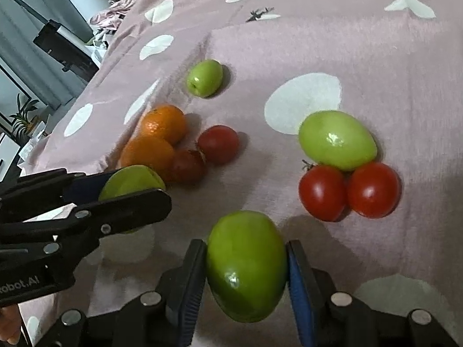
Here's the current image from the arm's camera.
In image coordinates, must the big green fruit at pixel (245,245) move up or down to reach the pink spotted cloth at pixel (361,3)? up
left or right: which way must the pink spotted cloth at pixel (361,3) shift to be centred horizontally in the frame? left
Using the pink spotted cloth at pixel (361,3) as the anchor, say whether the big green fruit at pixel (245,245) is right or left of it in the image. left
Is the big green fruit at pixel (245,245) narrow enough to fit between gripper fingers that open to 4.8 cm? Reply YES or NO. YES.
